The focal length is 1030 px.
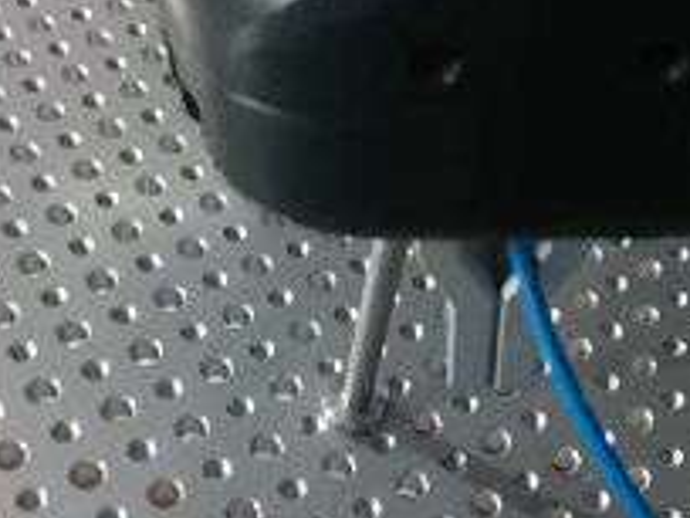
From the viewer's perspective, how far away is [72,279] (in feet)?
0.99

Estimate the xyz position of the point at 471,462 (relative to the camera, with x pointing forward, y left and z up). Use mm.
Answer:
(276, -34, -55)

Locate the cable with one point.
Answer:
[600,451]

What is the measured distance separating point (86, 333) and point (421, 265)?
10.2 centimetres

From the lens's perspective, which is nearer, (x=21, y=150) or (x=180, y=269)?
(x=180, y=269)

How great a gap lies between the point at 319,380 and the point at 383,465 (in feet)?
0.10

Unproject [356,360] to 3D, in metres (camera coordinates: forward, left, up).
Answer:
(0.260, -0.003, -0.026)

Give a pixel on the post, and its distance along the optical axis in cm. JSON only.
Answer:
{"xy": [373, 333], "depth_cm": 25.0}

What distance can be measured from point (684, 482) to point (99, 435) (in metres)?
0.16

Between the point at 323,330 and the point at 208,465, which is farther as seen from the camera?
the point at 323,330

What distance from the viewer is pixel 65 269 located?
0.994 ft

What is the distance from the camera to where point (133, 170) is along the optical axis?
1.086 feet

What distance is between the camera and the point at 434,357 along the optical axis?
298mm

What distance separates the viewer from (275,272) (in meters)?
0.31

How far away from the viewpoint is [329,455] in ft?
0.90

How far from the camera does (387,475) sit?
0.27m

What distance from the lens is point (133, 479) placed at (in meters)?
0.26

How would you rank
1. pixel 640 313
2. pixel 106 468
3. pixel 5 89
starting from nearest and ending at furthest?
pixel 106 468 → pixel 640 313 → pixel 5 89

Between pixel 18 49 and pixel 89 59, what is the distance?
0.077 ft
